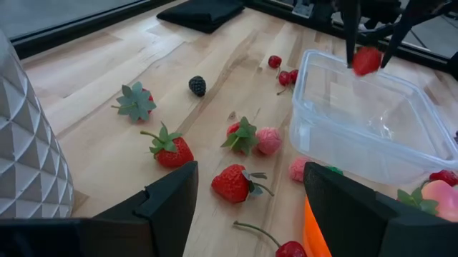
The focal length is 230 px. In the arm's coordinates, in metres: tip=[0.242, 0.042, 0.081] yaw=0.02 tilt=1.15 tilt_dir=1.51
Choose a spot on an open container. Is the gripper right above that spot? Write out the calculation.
Open container: pixel (358, 118)
Where the gripper would land: (219, 247)
Error right in the image: about 0.205 m
Error up in the image: about 0.197 m
Image right, in the arm's axes = (cos(yaw), sin(yaw)) = (cos(0.02), sin(0.02)) = (1.000, 0.020)
Image up, in the arm's axes = (-sin(yaw), cos(yaw)) = (-0.020, 1.000)
Move = error right * image right + error up * image up = 0.205 * (1.000, 0.020) + 0.197 * (-0.020, 1.000) = (0.201, 0.201) m
Target = tip + move = (0.242, 0.042) + (0.201, 0.201) = (0.443, 0.243) m
Distance to move = sqrt(0.201^2 + 0.201^2) = 0.284 m
Lined up (within 0.02 m)? 0.284 >= 0.02, so no
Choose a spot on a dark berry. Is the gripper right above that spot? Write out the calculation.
Dark berry: pixel (196, 86)
Where the gripper would land: (219, 247)
Error right in the image: about -0.040 m
Error up in the image: about 0.195 m
Image right, in the arm's axes = (cos(yaw), sin(yaw)) = (cos(0.02), sin(0.02)) = (1.000, 0.020)
Image up, in the arm's axes = (-sin(yaw), cos(yaw)) = (-0.020, 1.000)
Move = error right * image right + error up * image up = -0.040 * (1.000, 0.020) + 0.195 * (-0.020, 1.000) = (-0.044, 0.194) m
Target = tip + move = (0.242, 0.042) + (-0.044, 0.194) = (0.198, 0.236) m
Distance to move = sqrt((-0.044)^2 + 0.194^2) = 0.199 m
Lined up (within 0.02 m)? 0.199 >= 0.02, so no
